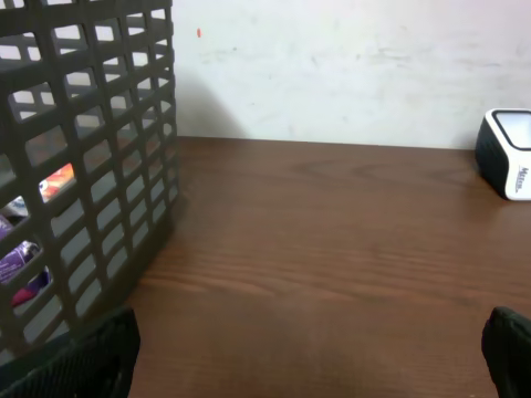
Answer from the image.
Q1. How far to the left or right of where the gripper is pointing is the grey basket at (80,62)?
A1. Looks like 128 mm left.

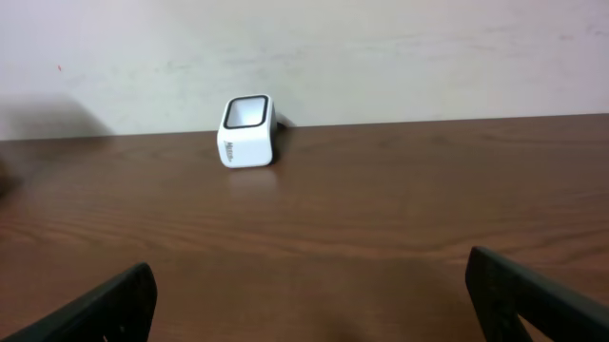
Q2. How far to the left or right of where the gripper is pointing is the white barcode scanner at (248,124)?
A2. Looks like 89 mm left.

